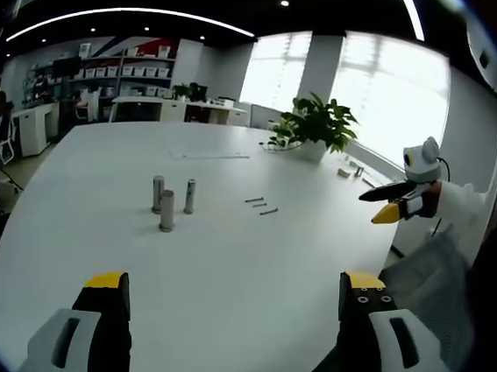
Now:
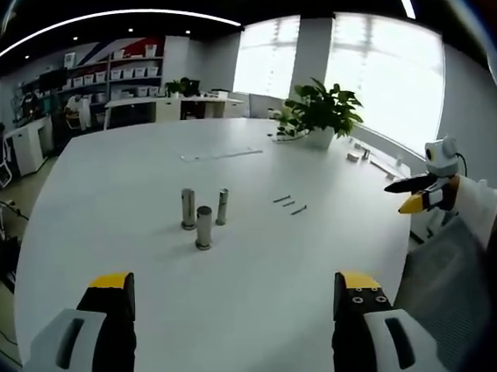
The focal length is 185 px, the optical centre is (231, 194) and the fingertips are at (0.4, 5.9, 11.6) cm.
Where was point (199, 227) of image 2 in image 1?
[163, 210]
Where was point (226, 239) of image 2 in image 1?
[189, 226]
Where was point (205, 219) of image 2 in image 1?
[167, 202]
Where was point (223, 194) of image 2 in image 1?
[191, 184]
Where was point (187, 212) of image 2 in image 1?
[157, 197]
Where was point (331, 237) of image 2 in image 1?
[301, 240]
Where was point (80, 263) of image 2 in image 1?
[58, 232]
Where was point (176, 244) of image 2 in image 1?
[142, 224]
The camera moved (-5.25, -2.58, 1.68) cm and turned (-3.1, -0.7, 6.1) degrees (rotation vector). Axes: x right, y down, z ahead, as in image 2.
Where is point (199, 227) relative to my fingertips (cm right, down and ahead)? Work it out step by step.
Match in image 1: (163, 210)
Lens distortion: too large to triangulate
Depth ≈ 23.9 cm
Right of the camera ≈ -4.2 cm
Down from the camera ≈ 4.4 cm
Offset = (right, down, depth) - fingertips = (-4.2, 4.4, 23.9) - (0.4, 5.9, 11.6) = (-4.6, -1.5, 12.3) cm
Would closing now pinch that exact spot? no
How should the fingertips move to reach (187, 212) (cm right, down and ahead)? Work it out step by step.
Match in image 1: (157, 197)
Lens distortion: too large to triangulate
Depth ≈ 27.5 cm
Right of the camera ≈ -6.7 cm
Down from the camera ≈ 2.8 cm
Offset = (right, down, depth) - fingertips = (-6.7, 2.8, 27.5) - (0.4, 5.9, 11.6) = (-7.1, -3.1, 15.9) cm
Would closing now pinch that exact spot? no
